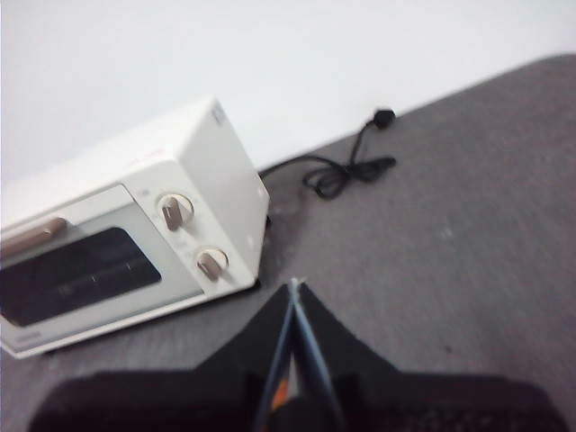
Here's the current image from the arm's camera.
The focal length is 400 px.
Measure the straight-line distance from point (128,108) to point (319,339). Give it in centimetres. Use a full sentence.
A string stretched from point (128,108) to point (319,339) would measure 78.9cm.
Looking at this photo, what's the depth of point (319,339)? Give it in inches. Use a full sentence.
The distance from the camera to point (319,339) is 3.6in.
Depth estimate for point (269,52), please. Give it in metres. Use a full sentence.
The estimated depth of point (269,52) from the camera is 0.713m.
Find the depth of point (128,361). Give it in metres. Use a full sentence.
Seen from the camera, point (128,361) lies at a depth of 0.494m.
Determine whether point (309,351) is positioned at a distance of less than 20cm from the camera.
Yes
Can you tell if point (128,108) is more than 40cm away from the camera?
Yes
